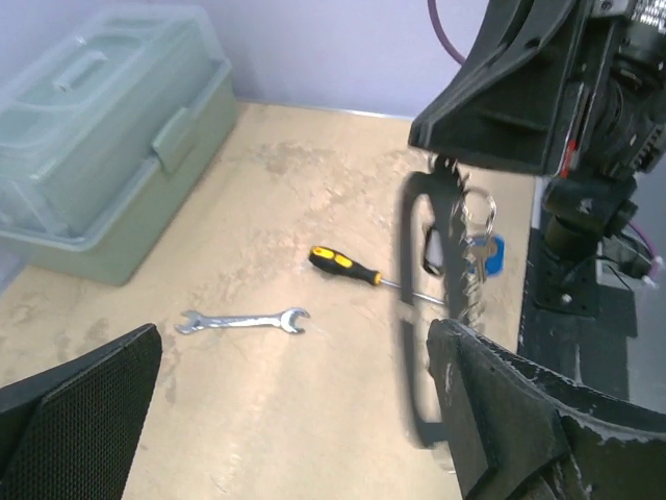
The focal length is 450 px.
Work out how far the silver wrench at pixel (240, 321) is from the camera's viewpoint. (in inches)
Approx. 22.6in
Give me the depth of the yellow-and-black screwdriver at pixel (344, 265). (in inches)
Approx. 23.1in
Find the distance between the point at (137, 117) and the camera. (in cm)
Approx. 59.2cm
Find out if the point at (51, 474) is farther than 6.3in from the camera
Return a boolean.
False
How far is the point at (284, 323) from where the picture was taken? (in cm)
Approx. 56.4cm
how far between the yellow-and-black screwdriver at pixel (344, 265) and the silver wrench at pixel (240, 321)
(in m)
Approx. 0.153m
